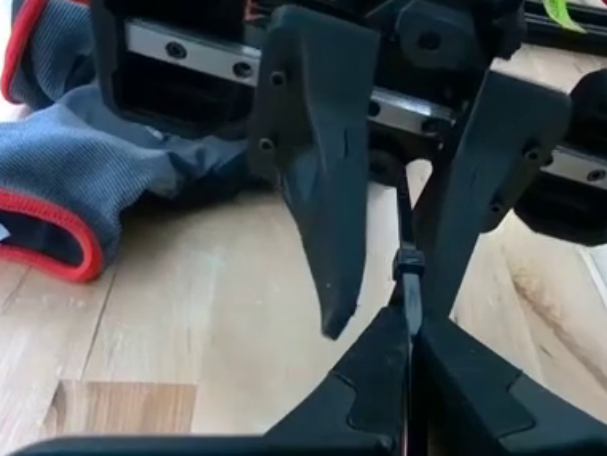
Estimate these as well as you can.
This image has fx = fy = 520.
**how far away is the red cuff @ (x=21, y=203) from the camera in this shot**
about 19.7 centimetres

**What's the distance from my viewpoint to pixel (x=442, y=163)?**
about 15.2 centimetres

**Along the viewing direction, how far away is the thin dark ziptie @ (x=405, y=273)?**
about 12.6 centimetres

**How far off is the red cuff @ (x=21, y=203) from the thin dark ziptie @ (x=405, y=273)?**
about 14.6 centimetres

